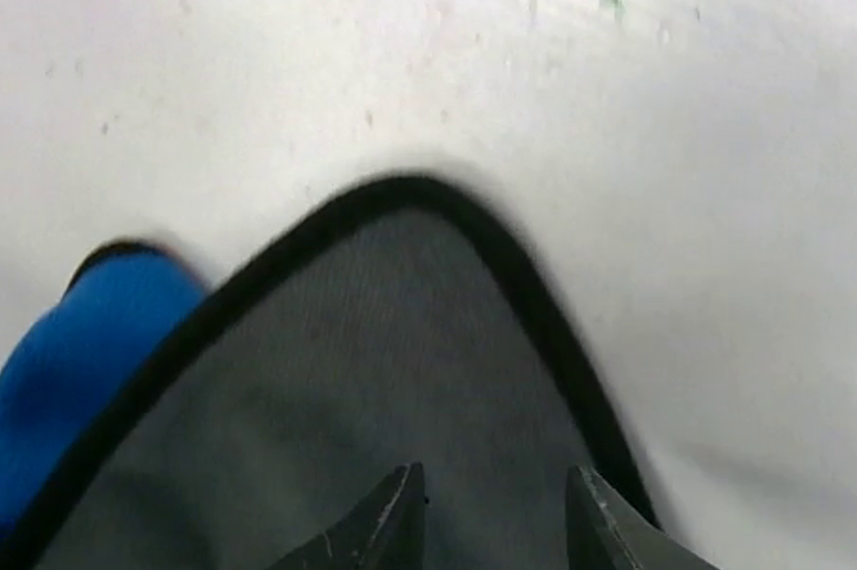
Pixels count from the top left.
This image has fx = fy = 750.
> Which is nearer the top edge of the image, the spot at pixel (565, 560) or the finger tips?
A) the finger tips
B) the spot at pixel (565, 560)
A
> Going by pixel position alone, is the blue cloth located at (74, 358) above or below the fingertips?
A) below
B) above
B
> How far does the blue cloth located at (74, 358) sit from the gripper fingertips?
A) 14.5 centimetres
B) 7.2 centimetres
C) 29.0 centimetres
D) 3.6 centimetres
A
